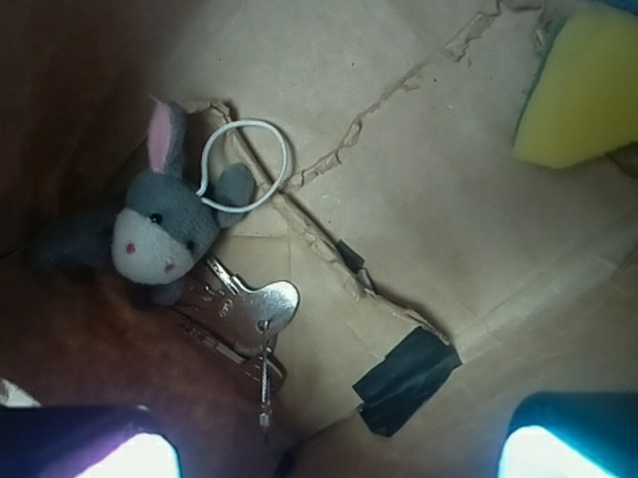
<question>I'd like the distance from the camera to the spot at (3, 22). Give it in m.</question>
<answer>0.125m.</answer>
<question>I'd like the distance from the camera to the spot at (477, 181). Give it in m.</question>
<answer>0.172m.</answer>
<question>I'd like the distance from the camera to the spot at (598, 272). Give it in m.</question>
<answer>0.166m.</answer>
